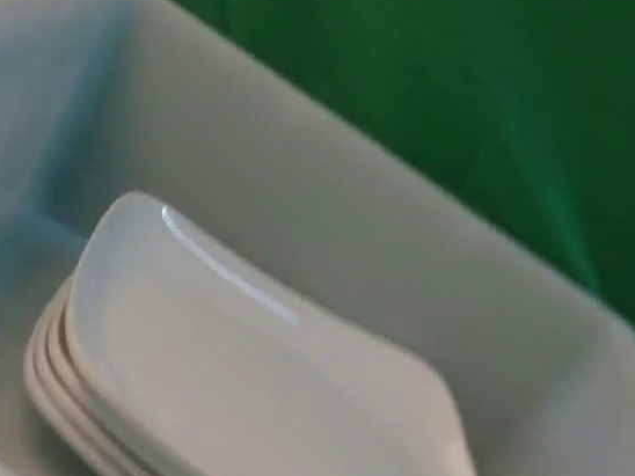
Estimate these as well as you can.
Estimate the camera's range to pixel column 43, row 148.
61.2 cm
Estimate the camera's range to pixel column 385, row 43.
64.9 cm
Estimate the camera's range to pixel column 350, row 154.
62.8 cm
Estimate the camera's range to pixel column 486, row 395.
65.3 cm
